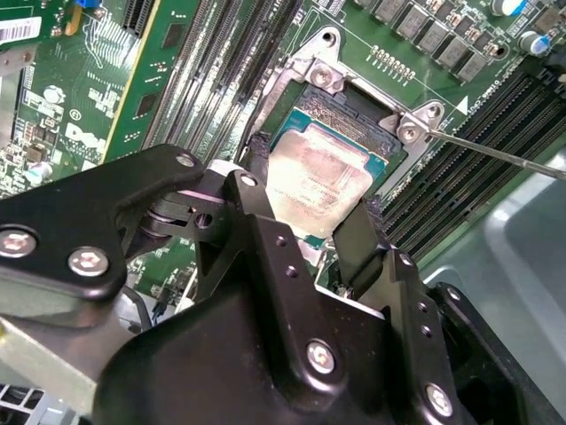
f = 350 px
### how far between the cpu located at (318, 177) and the spot at (539, 19)
(A) 10.2 cm
(B) 6.1 cm
(C) 3.7 cm
A

### What depth does the camera see the spot at (513, 177) at?
(A) 8.4 cm
(B) 16.7 cm
B

### What is the true 3D distance from the spot at (513, 177) to the spot at (154, 114)?
(A) 16.9 cm
(B) 3.8 cm
(C) 8.0 cm
(D) 35.7 cm
A

### Guess how far the cpu located at (318, 177) is from the lens.
(A) 8.5 cm
(B) 14.2 cm
(C) 5.1 cm
(D) 3.0 cm
B

### Which of the spot at (475, 42) and the spot at (145, 36) is the camera farther from?
(A) the spot at (145, 36)
(B) the spot at (475, 42)
B

### Camera distance of the spot at (539, 19)?
(A) 13.1 cm
(B) 7.9 cm
(C) 2.9 cm
(D) 4.8 cm
A

### I need to know which is nearer the camera, the spot at (154, 114) or the spot at (343, 335).
(A) the spot at (343, 335)
(B) the spot at (154, 114)
A

### What is the distance between the camera and the spot at (373, 24)?
(A) 9.6 cm
(B) 13.5 cm
B

